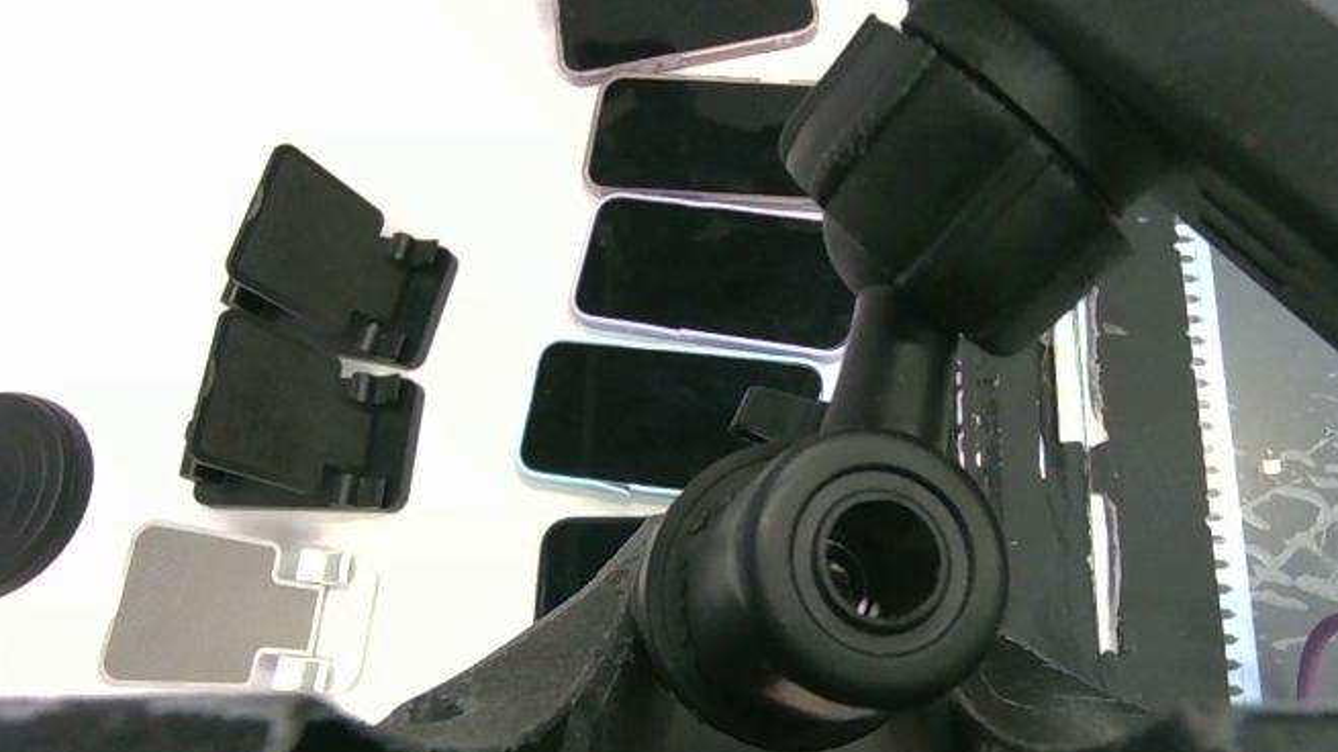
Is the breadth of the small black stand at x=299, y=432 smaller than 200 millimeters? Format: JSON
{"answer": true}
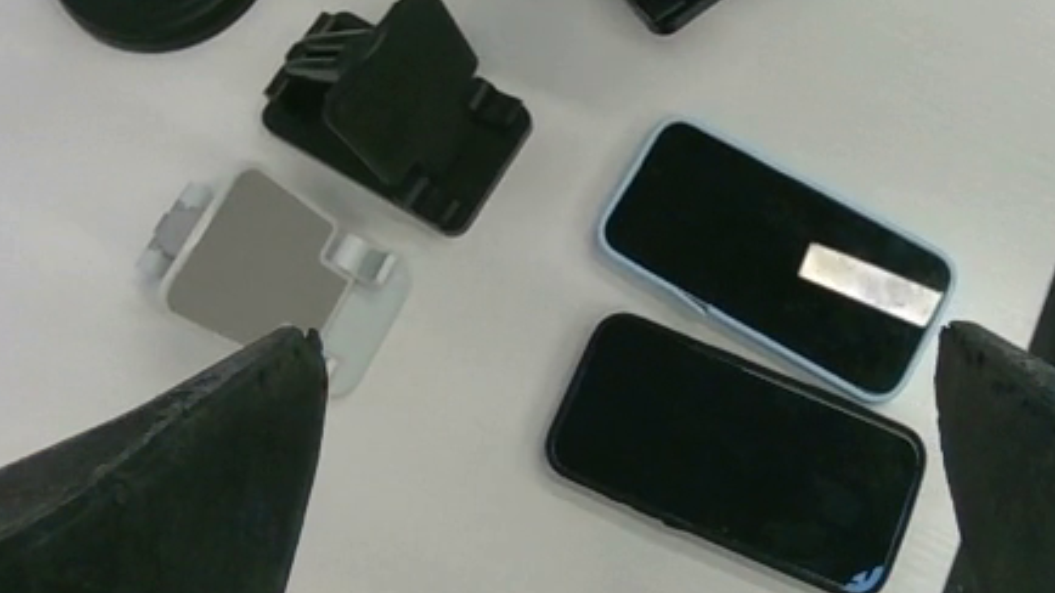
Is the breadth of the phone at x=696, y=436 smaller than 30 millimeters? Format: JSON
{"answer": false}
